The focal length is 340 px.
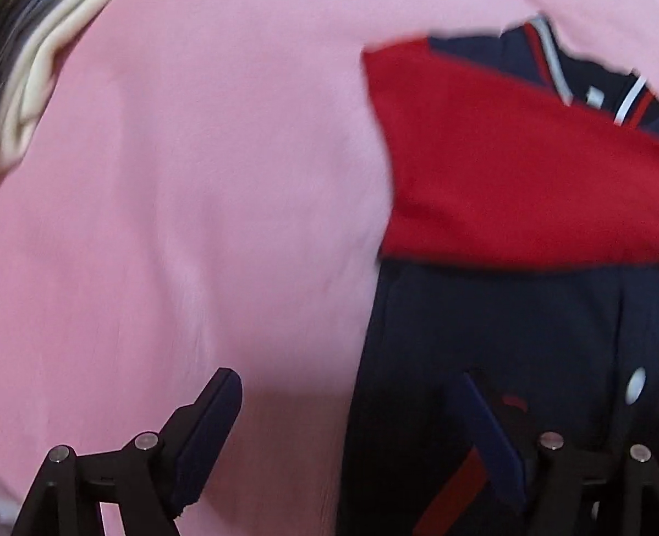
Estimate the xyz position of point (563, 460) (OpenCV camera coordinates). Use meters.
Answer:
(0.055, 0.045, 0.056)

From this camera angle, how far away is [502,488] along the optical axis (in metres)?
0.064

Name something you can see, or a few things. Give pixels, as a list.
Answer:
- pink fleece blanket [184, 179]

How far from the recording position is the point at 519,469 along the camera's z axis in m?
0.059

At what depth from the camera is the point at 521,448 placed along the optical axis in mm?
64

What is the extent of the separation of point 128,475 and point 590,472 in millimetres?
109

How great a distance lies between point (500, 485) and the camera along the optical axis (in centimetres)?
6.6

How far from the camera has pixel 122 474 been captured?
56mm

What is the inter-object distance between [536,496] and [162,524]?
0.257 ft

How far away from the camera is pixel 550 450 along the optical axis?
0.060m

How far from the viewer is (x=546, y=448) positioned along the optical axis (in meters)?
0.061

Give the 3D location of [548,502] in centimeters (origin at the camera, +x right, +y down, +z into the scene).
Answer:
(4.3, 4.7, 4.4)

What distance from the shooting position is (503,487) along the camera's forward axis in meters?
0.064
